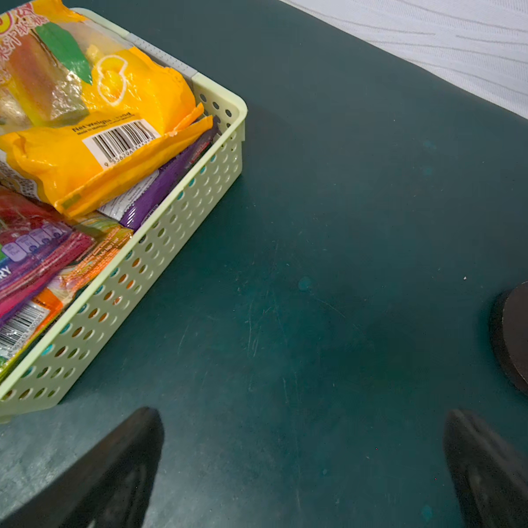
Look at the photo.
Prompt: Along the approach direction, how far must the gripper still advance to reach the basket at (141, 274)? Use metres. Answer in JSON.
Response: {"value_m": 0.157}

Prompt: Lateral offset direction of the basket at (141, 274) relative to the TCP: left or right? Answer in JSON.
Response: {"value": "left"}

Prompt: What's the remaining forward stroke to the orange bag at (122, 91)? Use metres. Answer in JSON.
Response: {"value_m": 0.183}

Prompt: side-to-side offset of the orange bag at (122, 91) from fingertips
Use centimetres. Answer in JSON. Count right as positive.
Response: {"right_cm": -13.2}

